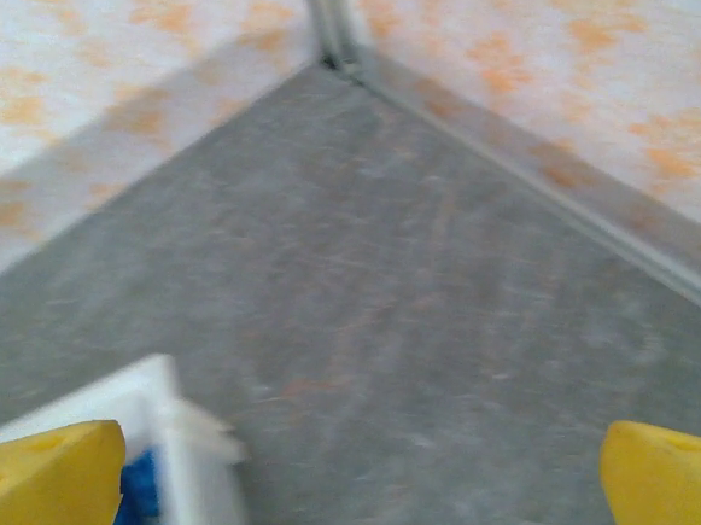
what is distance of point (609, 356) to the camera That's 0.253 metres.
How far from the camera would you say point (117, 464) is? 0.091 metres from the camera.
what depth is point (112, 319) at 0.348 metres.
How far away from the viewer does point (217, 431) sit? That's 0.249 metres.
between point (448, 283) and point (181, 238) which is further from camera The farther one is point (181, 238).
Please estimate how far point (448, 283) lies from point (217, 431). I get 0.162 metres.
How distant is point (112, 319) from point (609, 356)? Approximately 0.331 metres.
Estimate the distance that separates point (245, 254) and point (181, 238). It comes to 0.063 metres.
